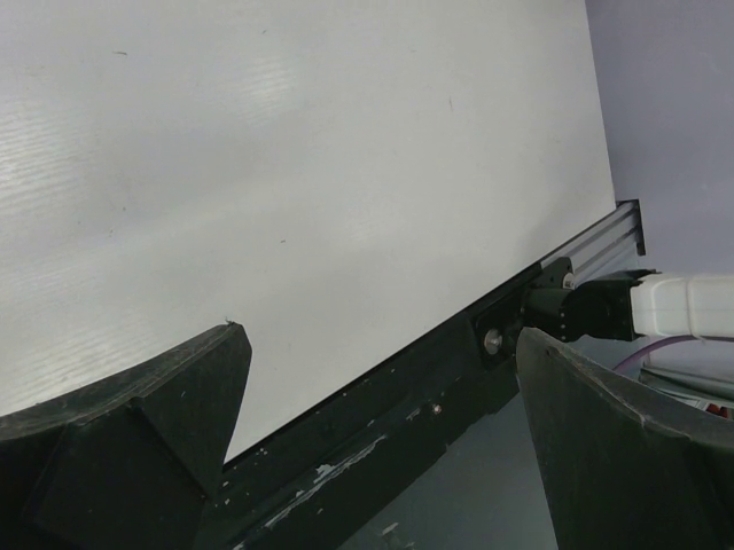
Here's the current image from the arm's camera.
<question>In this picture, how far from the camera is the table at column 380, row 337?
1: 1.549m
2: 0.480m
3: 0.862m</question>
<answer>2</answer>
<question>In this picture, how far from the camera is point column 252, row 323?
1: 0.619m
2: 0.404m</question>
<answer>2</answer>
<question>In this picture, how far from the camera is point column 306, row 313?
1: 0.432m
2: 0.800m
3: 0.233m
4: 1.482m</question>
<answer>1</answer>
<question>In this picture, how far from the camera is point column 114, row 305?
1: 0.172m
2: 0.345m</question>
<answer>2</answer>
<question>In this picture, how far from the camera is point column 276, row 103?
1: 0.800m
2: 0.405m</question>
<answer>2</answer>
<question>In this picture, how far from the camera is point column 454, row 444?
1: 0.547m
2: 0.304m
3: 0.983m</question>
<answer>1</answer>
